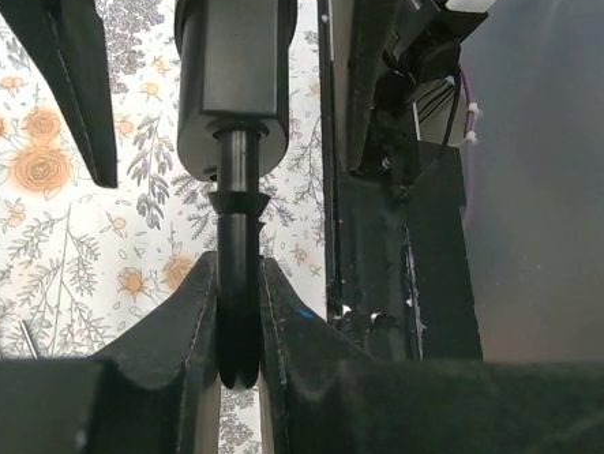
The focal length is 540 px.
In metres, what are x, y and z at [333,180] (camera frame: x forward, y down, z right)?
(0.482, -0.042, 0.027)

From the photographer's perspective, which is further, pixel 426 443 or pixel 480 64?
pixel 480 64

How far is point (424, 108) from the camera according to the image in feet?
1.772

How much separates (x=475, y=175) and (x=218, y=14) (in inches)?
17.79

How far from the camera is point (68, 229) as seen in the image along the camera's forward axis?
389mm

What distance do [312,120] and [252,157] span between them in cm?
38.8

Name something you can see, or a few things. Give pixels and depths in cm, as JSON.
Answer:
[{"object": "black padlock", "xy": [233, 34], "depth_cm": 12.1}]

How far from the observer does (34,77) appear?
1.413ft

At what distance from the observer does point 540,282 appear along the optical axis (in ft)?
1.650

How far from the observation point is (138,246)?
40.1 centimetres

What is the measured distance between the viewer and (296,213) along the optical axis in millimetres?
454

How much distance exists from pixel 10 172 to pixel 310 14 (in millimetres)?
338

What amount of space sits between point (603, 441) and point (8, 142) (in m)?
0.452

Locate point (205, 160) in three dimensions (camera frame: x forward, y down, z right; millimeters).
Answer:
(138, -17, -25)

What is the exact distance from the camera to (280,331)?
0.092 metres

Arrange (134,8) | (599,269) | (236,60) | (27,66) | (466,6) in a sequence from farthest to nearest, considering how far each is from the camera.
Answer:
1. (599,269)
2. (134,8)
3. (27,66)
4. (466,6)
5. (236,60)

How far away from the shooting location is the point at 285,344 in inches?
3.40

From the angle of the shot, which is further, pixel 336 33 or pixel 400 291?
pixel 400 291
